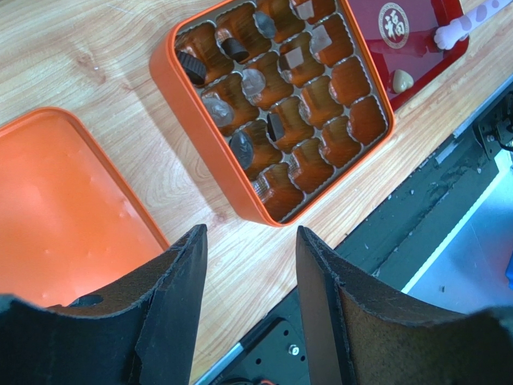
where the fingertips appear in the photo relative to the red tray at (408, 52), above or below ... Below
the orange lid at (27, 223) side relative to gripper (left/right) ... Left
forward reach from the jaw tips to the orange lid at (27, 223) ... 2.6 inches
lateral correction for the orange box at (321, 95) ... Right
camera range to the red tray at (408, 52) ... 17.9 inches
